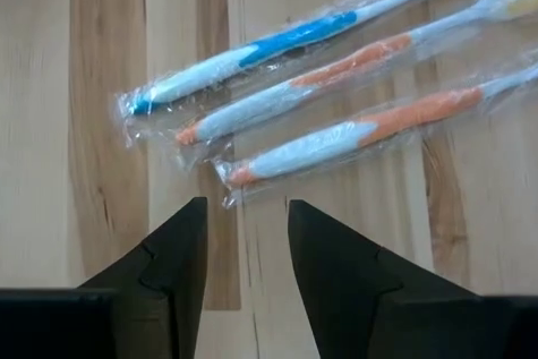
Query: Check: the blue-handled toothbrush seen at 214,68 lies to the left of the end effector?
A: Yes B: No
Result: A
Query: The blue-handled toothbrush seen at 214,68 — how far ahead of the fingertips along the approach axis?
A: 13.2 centimetres B: 9.1 centimetres
Result: B
